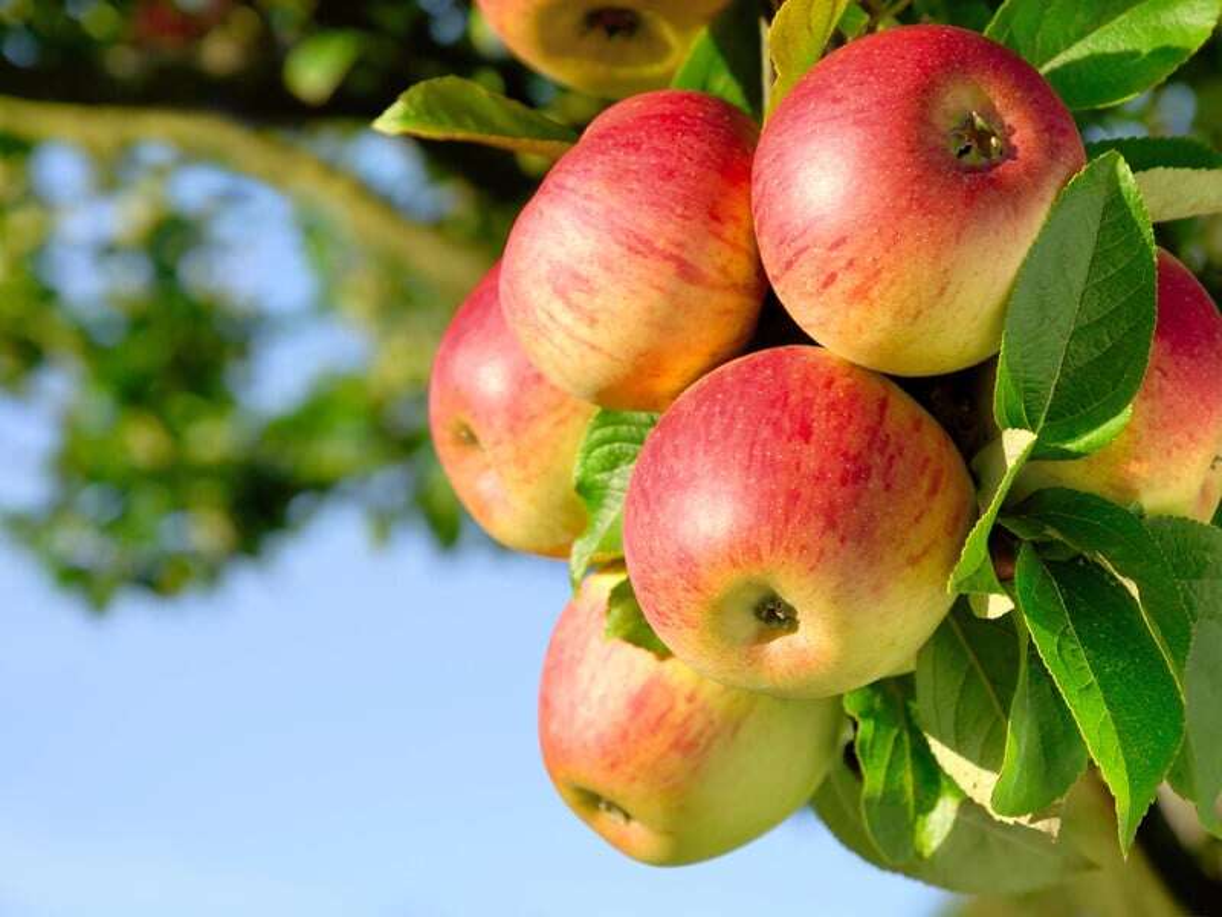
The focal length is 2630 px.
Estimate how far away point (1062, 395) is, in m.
0.550
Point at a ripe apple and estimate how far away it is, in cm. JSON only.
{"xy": [795, 523], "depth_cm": 55.4}
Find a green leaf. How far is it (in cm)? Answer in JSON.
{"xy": [1080, 315], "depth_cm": 55.3}
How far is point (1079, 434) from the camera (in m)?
0.557
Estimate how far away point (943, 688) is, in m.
0.607
